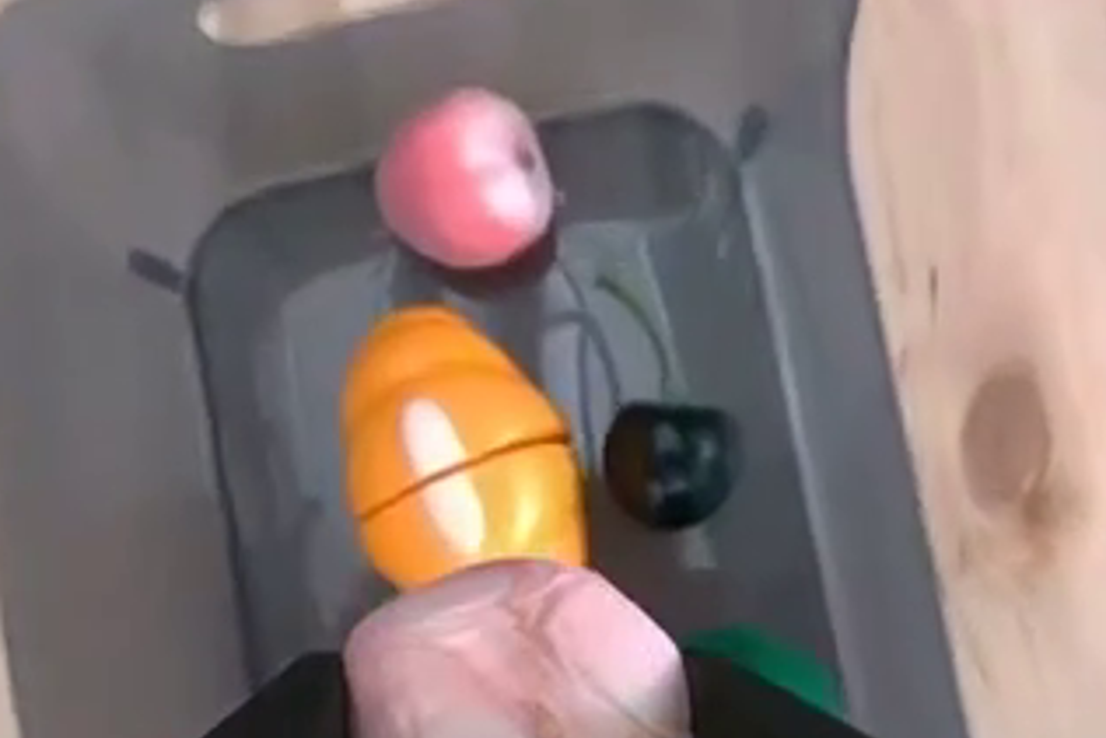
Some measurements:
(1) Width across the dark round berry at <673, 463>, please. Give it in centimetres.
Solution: About 2.4cm
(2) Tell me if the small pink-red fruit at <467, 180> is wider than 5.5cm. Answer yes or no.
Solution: No
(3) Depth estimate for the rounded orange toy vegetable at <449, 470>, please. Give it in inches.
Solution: About 8.0in
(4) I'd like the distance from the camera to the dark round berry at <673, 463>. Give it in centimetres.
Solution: About 20.8cm
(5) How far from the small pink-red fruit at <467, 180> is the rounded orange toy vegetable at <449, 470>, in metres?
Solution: About 0.054m
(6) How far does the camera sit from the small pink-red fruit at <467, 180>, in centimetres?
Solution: About 20.8cm
